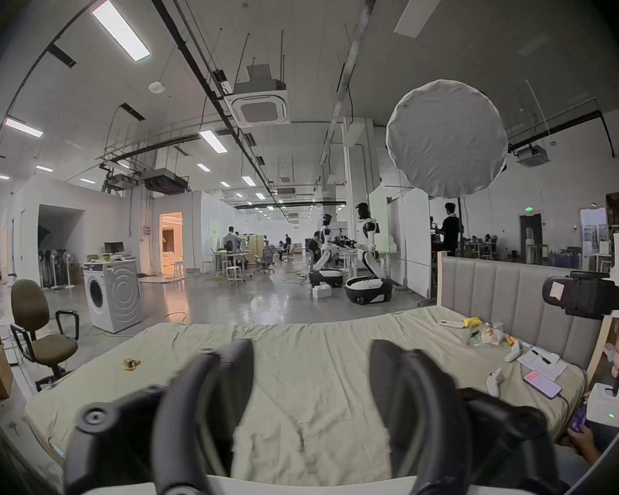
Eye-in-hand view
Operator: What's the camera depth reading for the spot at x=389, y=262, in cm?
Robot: 454 centimeters
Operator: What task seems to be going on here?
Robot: A robot with two grippers seems to be positioned over a bed covered with a pale green sheet, perhaps to tidy it or handle the items on it.
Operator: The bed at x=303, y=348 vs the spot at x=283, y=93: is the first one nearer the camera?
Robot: Yes
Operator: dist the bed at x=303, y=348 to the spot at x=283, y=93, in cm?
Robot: 338 centimeters
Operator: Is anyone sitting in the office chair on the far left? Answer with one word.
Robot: No
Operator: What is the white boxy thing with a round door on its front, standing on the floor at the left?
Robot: A front-loading washing machine
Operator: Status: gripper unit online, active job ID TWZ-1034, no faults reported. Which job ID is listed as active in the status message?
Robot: The active job ID is TWZ-1034.
